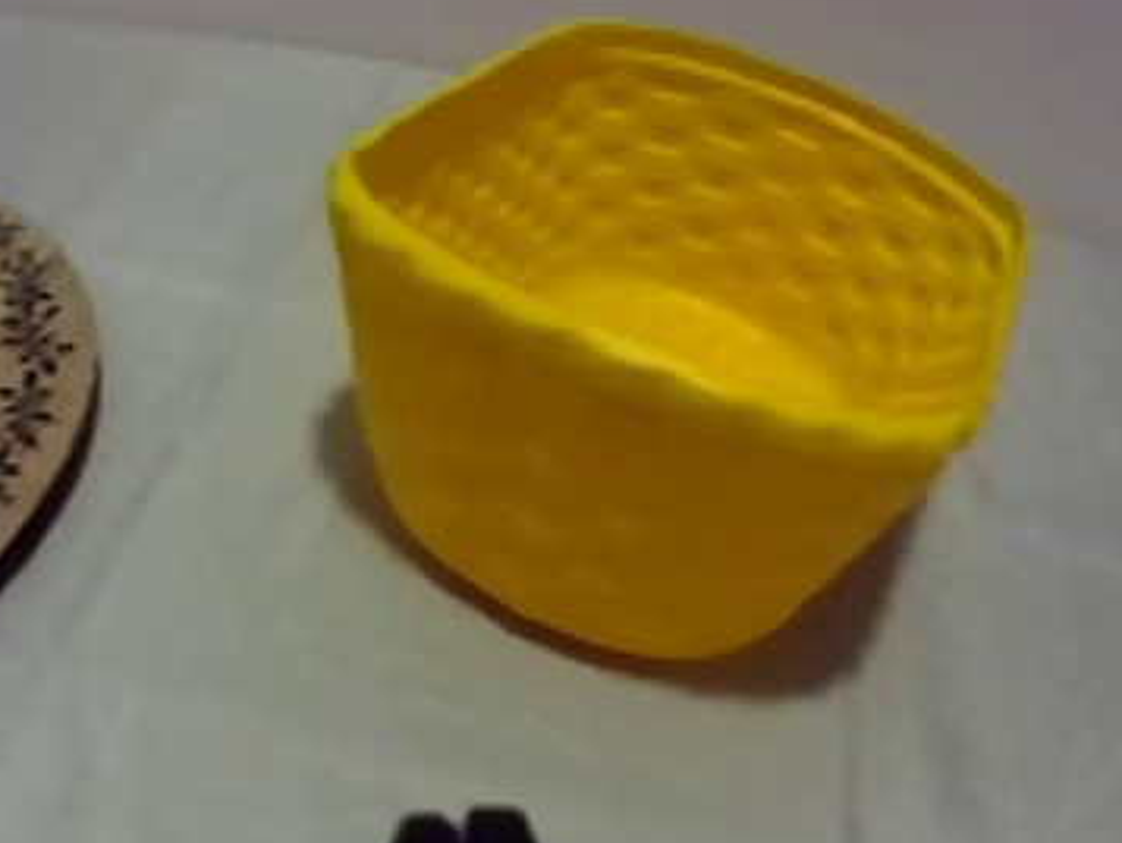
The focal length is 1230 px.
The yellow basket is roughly 6.2 inches across.
